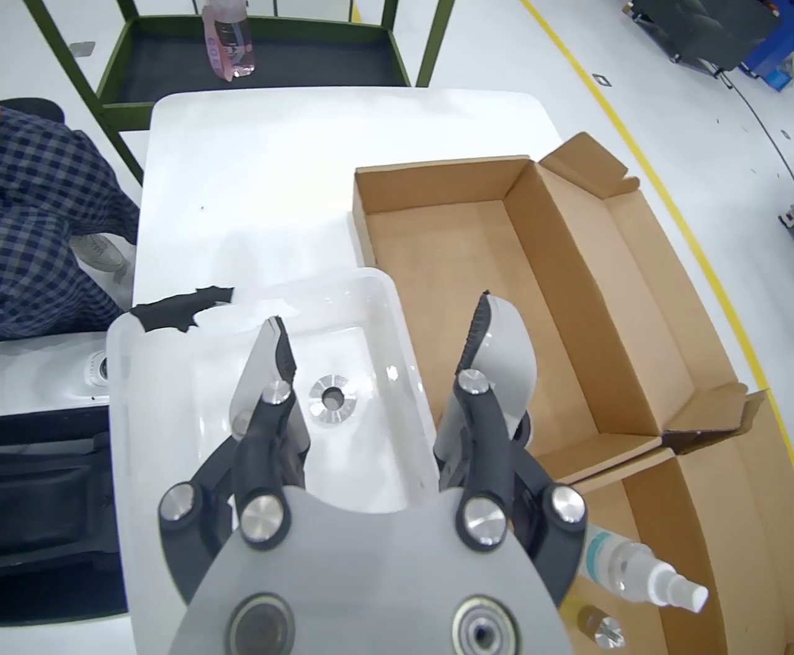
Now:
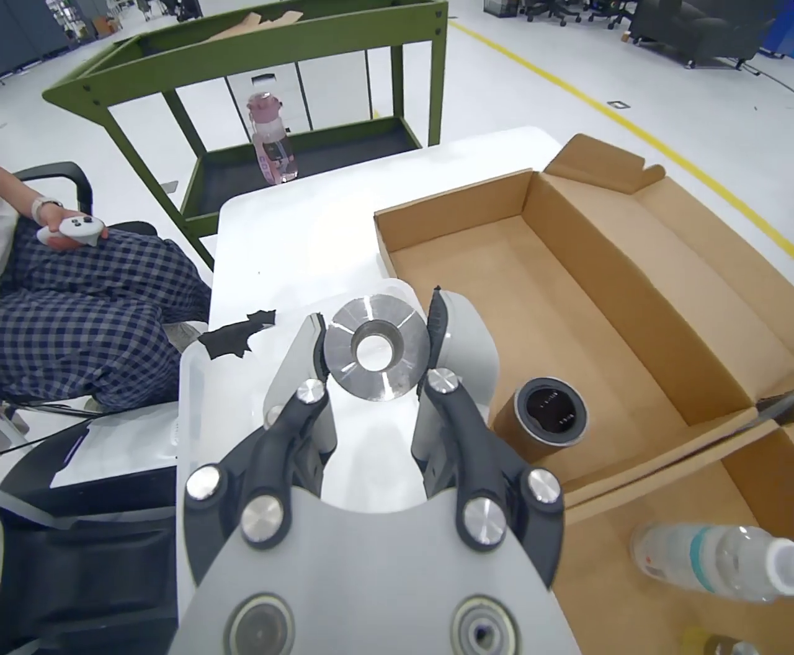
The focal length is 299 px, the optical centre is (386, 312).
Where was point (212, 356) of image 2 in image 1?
[147, 329]
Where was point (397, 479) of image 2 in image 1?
[347, 458]
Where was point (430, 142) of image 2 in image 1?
[420, 81]
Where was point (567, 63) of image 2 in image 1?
[566, 17]
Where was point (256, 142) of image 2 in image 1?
[206, 18]
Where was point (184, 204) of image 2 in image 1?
[102, 84]
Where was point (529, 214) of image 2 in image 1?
[511, 202]
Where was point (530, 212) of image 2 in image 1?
[513, 200]
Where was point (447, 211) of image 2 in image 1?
[433, 182]
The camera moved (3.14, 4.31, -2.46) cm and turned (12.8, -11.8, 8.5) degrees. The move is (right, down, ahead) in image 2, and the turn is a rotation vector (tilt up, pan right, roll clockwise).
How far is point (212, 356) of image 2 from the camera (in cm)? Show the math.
In image 1: (147, 329)
Lens distortion: small
With the camera's turn undone = (147, 329) rotated by (-12.8, 11.8, -8.5) degrees = (235, 420)
Disparity in y = 420 - 356 = 64 px
Pixels from centre = 420 - 312 = 108 px
Depth = (focal length * move down - pixels from centre * move ahead) / disparity = (299 * 4.31 - 108 * (-2.46)) / 64 = (1288.69 - (-265.68)) / 64 = 1554.37 / 64 = 24.3 cm
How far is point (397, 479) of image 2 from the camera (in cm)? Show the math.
In image 1: (347, 458)
Lens distortion: small
With the camera's turn undone = (347, 458) rotated by (-12.8, 11.8, -8.5) degrees = (439, 553)
Disparity in y = 553 - 479 = 74 px
Pixels from centre = 553 - 312 = 241 px
Depth = (focal length * move down - pixels from centre * move ahead) / disparity = (299 * 4.31 - 241 * (-2.46)) / 74 = (1288.69 - (-592.86)) / 74 = 1881.55 / 74 = 25.4 cm
